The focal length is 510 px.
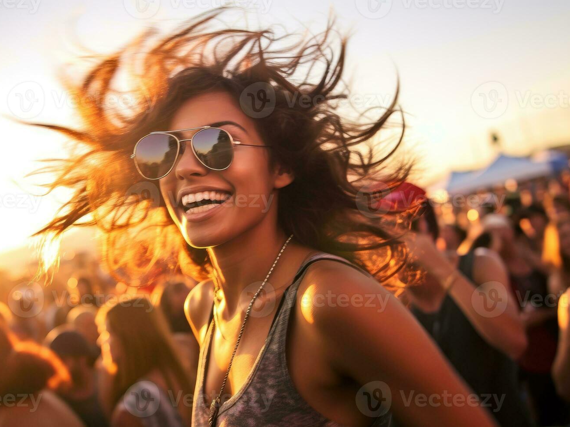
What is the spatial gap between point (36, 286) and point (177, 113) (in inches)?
210

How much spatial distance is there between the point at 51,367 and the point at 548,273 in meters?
4.21

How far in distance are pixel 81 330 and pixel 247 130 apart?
359 centimetres

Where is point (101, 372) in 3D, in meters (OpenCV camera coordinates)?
(-1.26, 1.10, 3.51)

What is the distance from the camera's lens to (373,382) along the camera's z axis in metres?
1.44

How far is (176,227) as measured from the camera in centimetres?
268

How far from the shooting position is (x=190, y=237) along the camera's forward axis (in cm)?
194

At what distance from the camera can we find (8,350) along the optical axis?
10.2ft

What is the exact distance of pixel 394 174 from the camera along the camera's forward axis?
242 centimetres

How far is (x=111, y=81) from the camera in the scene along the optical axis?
7.99 ft

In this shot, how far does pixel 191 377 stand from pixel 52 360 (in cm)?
91

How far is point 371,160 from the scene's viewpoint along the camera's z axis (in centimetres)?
235

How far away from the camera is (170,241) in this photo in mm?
2822

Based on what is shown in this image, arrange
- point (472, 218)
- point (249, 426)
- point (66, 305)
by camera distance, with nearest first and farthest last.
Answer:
point (249, 426) → point (66, 305) → point (472, 218)

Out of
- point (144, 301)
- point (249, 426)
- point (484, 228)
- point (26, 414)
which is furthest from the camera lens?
point (484, 228)

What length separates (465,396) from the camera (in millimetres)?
1418

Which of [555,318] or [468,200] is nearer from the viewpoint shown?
[555,318]

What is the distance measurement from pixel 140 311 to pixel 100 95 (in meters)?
1.58

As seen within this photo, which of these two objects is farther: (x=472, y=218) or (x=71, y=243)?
(x=472, y=218)

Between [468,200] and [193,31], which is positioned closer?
[193,31]

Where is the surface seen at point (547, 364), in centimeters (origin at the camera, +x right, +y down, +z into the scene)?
(199, 115, 383)

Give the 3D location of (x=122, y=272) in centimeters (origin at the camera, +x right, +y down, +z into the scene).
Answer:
(-95, 35, 297)

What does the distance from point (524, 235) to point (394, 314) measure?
5330 millimetres
